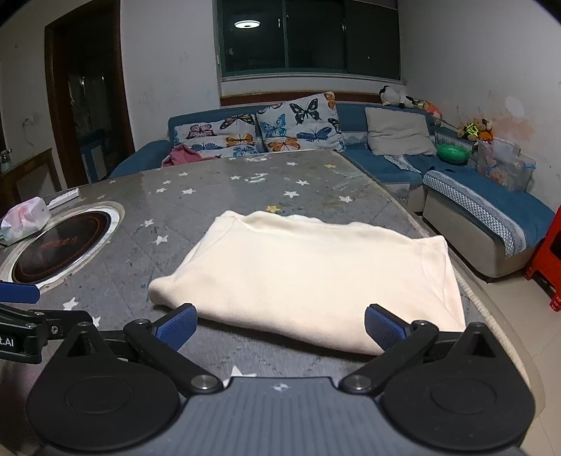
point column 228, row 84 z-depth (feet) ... 7
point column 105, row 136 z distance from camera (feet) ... 9
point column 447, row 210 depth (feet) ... 4
